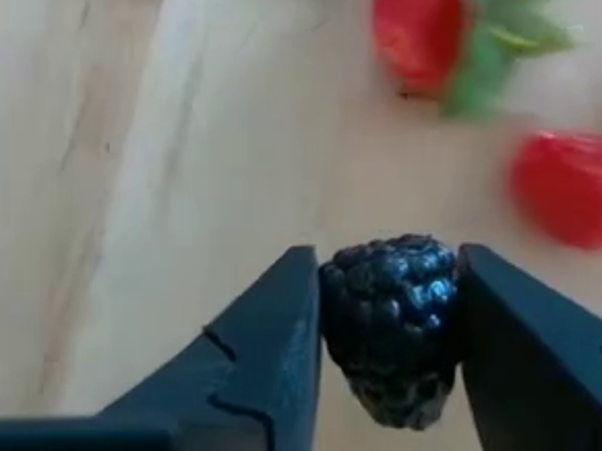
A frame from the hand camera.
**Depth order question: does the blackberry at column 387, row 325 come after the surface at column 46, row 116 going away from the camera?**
No

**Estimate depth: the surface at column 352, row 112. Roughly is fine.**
Approx. 14 cm

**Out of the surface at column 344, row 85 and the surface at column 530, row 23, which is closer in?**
The surface at column 530, row 23

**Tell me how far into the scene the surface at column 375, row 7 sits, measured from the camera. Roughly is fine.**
Approx. 13 cm

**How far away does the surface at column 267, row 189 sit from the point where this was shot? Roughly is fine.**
Approx. 14 cm

